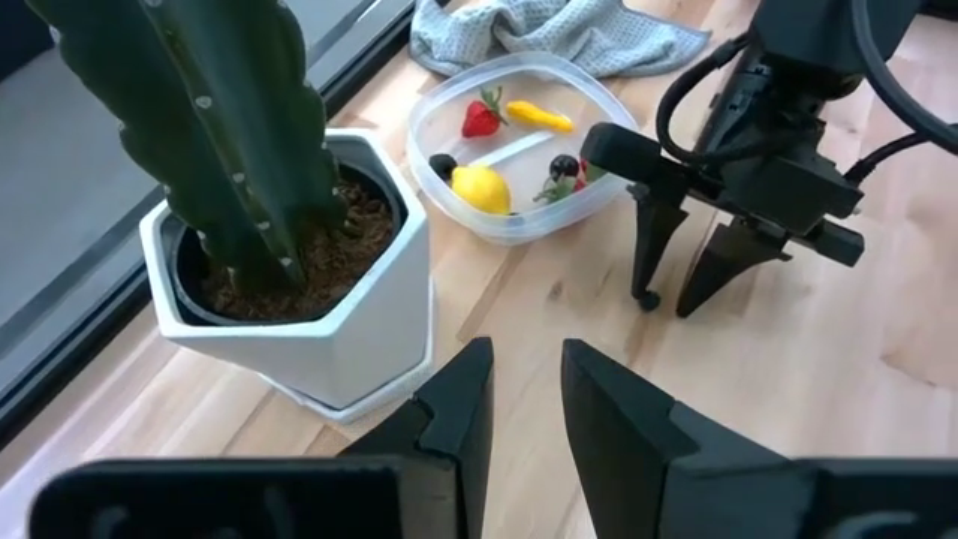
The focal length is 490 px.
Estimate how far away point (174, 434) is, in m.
0.341
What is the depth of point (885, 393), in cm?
34.8
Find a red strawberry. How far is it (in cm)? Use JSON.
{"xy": [484, 119], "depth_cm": 45.9}
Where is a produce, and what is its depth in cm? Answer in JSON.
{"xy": [524, 111], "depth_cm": 46.6}
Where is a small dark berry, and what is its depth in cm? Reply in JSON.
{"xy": [443, 163], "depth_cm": 42.2}
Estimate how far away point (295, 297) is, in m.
0.248
